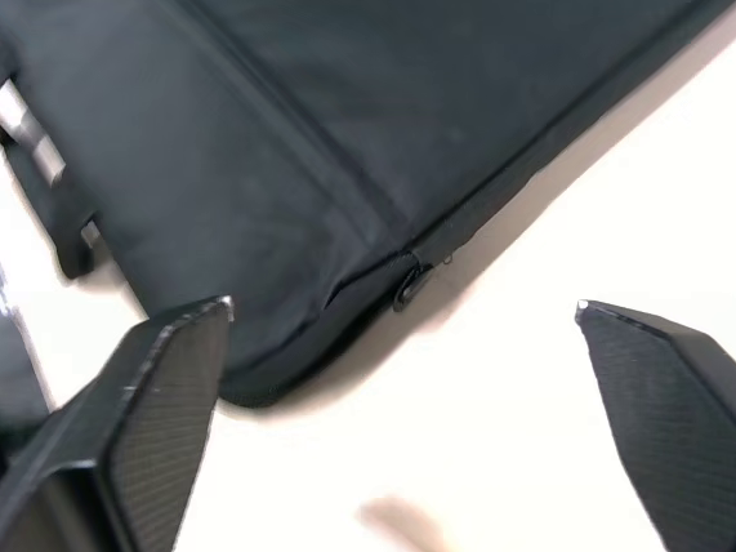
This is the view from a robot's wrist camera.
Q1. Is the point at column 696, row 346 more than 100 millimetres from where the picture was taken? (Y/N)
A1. N

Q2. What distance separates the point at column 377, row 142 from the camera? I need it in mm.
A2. about 178 millimetres

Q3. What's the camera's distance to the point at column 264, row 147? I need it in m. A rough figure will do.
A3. about 0.19 metres

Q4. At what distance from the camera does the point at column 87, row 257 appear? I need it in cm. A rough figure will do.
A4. about 22 centimetres

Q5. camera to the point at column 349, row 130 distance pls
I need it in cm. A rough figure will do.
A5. about 18 centimetres

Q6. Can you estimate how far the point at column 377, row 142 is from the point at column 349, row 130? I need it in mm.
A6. about 12 millimetres

